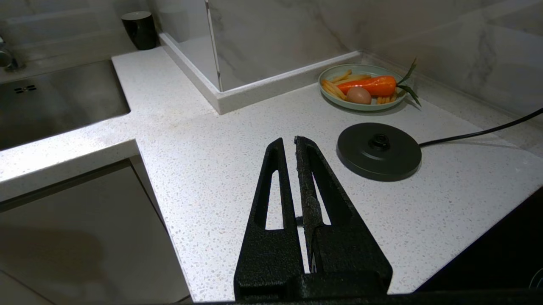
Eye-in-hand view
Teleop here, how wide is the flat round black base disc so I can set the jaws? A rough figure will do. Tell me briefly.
Maybe 14 cm.
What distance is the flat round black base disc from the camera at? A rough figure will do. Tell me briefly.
Depth: 45 cm.
